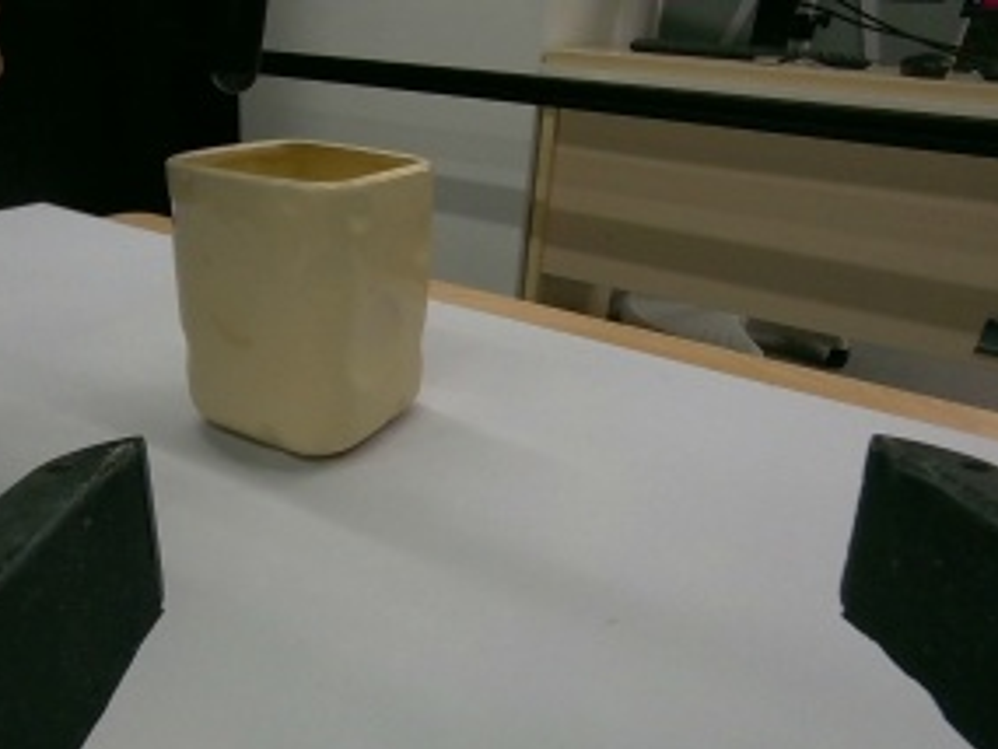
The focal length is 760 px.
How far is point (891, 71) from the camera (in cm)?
126.0
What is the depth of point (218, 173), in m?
0.26
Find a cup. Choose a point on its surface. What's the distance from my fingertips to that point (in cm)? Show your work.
Where the fingertips would meet: pixel (496, 463), depth: about 11.2 cm
Cup: pixel (299, 215), depth: about 25.7 cm
Ahead = object depth - fingertip depth = 25.7 - 11.2 = 14.5 cm
Right of the fingertips: about -5.5 cm
Down from the fingertips: about -7.5 cm
Total distance = sqrt(ahead^2 + right^2 + down^2) = sqrt(14.5^2 + (-5.5)^2 + (-7.5)^2) = 17.2 cm
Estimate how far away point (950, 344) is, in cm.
126.4
